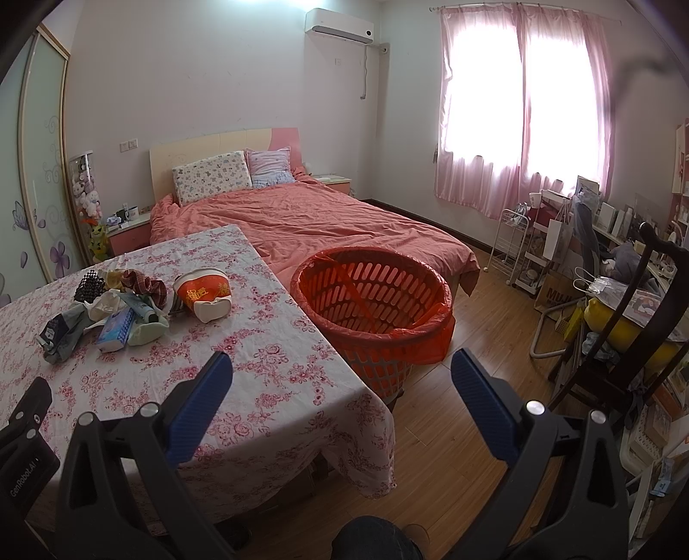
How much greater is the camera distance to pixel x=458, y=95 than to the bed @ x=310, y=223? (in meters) 0.52 m.
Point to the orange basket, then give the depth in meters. x=374, y=297, 0.61 m
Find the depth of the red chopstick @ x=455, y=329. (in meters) Not in the image.
